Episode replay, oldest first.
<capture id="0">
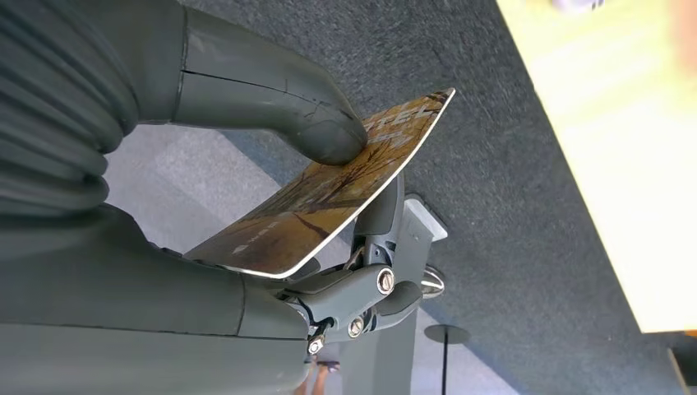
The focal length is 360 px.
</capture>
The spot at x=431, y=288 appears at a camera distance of 1.890 meters.
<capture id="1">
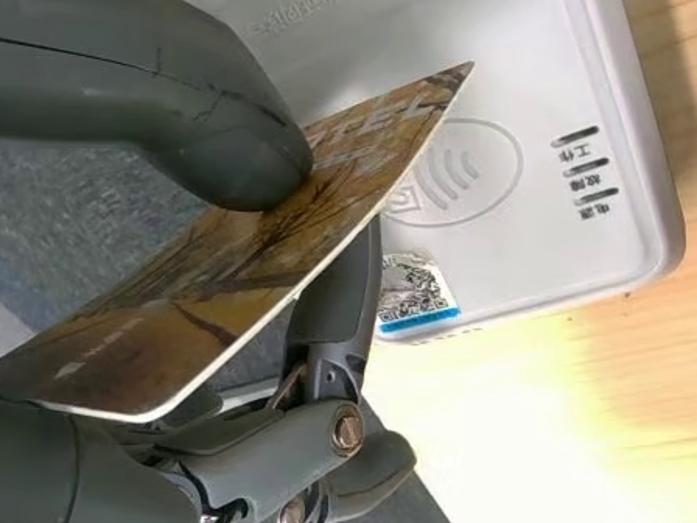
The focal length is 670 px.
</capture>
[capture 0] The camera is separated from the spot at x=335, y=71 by 1.133 meters.
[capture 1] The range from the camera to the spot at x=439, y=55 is 0.141 meters.
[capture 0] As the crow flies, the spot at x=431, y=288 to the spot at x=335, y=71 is 1.257 meters.
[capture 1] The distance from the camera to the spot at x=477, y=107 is 0.145 meters.
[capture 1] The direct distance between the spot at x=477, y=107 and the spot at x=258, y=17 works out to 0.051 meters.
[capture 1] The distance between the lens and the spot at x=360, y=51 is 0.144 meters.
